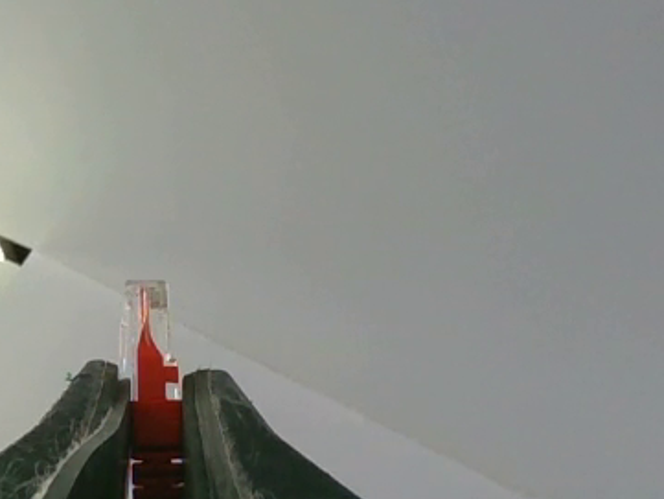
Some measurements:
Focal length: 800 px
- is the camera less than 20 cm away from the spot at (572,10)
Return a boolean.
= false
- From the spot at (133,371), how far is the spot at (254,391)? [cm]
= 76
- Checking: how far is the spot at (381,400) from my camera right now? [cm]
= 83
